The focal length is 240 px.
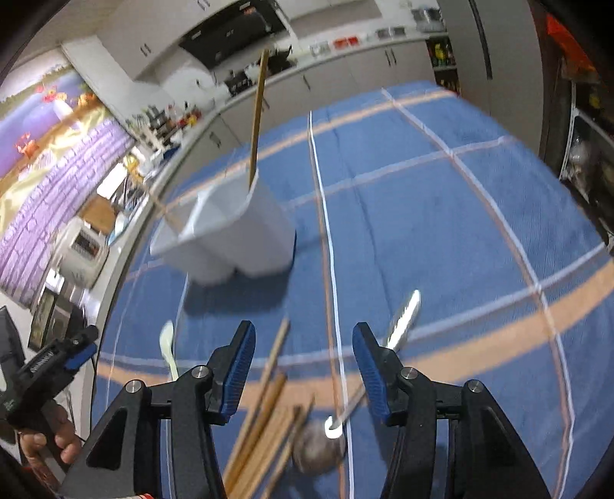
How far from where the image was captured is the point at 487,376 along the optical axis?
0.384 feet

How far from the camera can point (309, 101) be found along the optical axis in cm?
166.5

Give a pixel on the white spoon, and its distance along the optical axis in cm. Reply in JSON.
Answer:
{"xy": [169, 349], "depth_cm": 26.1}

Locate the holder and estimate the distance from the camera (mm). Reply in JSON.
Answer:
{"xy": [238, 230], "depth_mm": 194}

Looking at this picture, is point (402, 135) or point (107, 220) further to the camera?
point (107, 220)

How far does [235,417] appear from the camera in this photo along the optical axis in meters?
0.185

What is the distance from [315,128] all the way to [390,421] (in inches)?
19.40

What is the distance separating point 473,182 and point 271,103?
2011 mm

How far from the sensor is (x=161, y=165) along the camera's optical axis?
1.246 meters

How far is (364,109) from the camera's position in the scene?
15.43 inches

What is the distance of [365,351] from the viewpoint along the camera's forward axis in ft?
0.319

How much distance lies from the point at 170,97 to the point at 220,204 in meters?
2.792

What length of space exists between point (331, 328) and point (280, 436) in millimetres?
105

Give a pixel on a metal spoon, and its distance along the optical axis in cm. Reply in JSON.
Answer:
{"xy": [345, 415], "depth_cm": 15.2}

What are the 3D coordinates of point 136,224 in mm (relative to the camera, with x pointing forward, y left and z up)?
(810, 711, 176)

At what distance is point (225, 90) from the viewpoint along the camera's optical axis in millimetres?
1887

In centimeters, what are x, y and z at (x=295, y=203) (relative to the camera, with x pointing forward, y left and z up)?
(30.9, 1.0, 8.4)

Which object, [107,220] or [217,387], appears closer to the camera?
[217,387]

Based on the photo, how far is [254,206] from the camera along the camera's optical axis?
0.188 meters

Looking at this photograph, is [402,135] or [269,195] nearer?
[269,195]
